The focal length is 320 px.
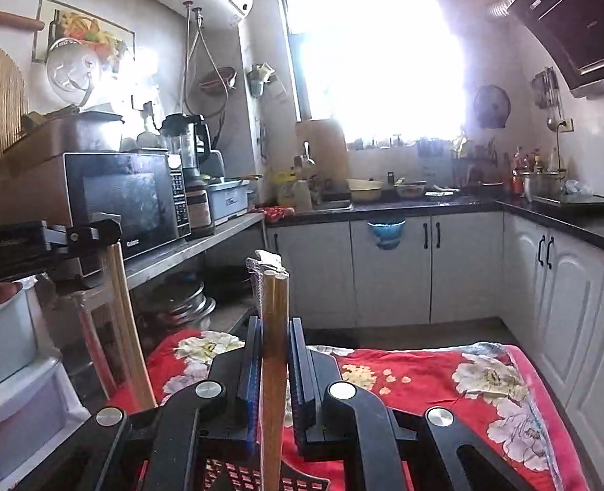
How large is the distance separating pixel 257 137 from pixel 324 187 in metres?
0.531

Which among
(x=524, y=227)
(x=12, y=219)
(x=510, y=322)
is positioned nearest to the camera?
(x=12, y=219)

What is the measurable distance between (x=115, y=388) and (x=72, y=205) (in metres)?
0.389

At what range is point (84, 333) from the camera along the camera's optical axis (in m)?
0.499

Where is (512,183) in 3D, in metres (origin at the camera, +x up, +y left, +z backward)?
(0.371, -1.268, -1.595)

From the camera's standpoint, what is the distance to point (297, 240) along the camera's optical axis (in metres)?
1.630

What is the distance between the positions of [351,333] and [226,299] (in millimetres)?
741

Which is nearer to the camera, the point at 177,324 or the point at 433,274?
the point at 177,324

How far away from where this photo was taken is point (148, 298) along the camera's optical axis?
0.960 m

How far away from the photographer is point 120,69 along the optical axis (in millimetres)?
1061

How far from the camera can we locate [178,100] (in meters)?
1.506

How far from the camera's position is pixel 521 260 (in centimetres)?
124.1

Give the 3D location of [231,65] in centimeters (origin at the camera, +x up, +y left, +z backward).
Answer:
(110.3, 40.8, -170.6)

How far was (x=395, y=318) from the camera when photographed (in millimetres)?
1642

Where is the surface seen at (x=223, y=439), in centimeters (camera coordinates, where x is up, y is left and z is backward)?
(-4.6, 1.8, -6.4)

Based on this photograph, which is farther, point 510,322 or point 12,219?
point 510,322

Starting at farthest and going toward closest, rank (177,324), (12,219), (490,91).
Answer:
(490,91), (177,324), (12,219)

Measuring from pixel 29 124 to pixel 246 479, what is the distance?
30.81 inches

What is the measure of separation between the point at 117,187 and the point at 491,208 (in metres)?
1.583

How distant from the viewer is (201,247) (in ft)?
3.147

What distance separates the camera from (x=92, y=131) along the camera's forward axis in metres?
0.566

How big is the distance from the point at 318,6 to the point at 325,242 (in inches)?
71.56
